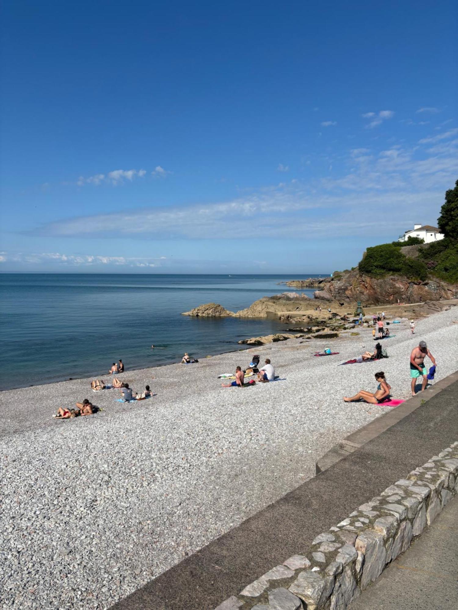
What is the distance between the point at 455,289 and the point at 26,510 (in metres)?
60.3

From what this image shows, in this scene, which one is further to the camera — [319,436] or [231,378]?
[231,378]

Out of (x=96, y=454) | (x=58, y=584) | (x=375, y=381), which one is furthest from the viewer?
(x=375, y=381)

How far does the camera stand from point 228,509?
6988 millimetres

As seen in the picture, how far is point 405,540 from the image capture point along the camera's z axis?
4609mm

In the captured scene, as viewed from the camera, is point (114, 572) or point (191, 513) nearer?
point (114, 572)

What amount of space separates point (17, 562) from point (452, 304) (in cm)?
5146

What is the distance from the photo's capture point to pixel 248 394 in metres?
15.2

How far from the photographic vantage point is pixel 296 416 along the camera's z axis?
463 inches

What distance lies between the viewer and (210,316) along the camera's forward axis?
58.4 metres

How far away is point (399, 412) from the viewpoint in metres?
9.73

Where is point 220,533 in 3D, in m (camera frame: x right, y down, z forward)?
(-0.13, 3.66, 6.34)

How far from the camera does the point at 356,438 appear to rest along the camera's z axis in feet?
26.8

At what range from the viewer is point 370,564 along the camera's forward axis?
4.13m

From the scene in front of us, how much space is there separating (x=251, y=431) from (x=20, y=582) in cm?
631

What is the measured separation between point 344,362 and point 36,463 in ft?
51.4

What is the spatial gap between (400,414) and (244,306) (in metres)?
67.3

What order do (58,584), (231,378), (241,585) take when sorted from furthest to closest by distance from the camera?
(231,378) > (58,584) > (241,585)

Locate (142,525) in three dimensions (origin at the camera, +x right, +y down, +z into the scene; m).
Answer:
(-1.43, 3.66, 6.57)

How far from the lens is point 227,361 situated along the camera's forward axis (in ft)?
91.5

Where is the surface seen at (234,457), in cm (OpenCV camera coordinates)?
(12, 352, 916)

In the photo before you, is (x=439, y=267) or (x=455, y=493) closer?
(x=455, y=493)

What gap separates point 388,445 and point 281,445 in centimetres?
285
